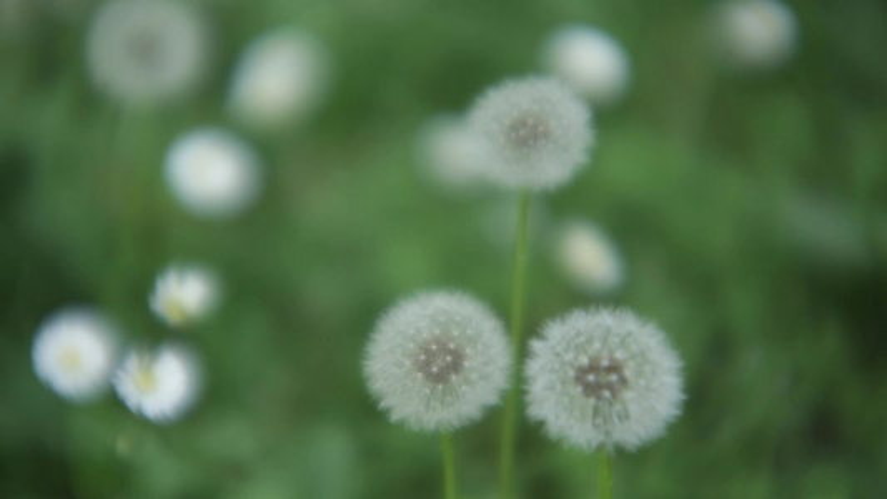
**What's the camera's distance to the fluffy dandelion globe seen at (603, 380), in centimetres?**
41.6 cm

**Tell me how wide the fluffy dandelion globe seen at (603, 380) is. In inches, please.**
1.8 in

